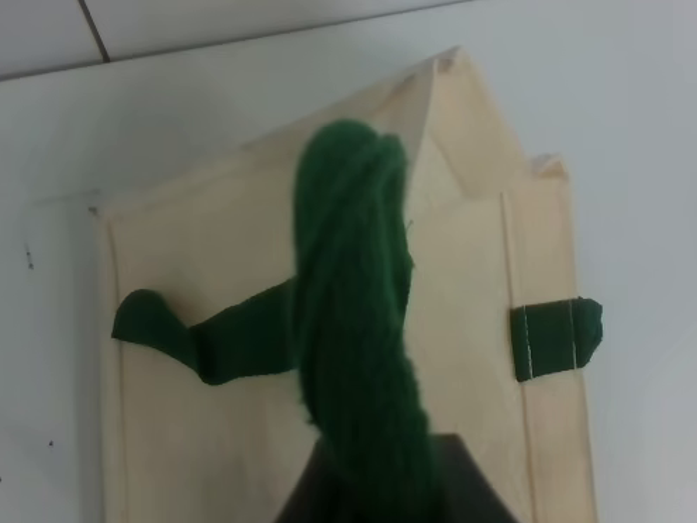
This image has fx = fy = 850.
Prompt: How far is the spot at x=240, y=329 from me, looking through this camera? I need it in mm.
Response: 433 mm or so.

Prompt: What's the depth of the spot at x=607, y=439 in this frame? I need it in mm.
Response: Around 467 mm.

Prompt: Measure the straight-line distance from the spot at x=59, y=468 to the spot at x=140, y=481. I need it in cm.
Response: That's roughly 4.3 cm.

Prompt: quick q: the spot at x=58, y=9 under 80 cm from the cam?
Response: yes

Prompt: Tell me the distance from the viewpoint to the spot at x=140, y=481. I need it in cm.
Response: Roughly 45.0 cm from the viewpoint.

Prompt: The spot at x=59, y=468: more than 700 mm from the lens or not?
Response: no

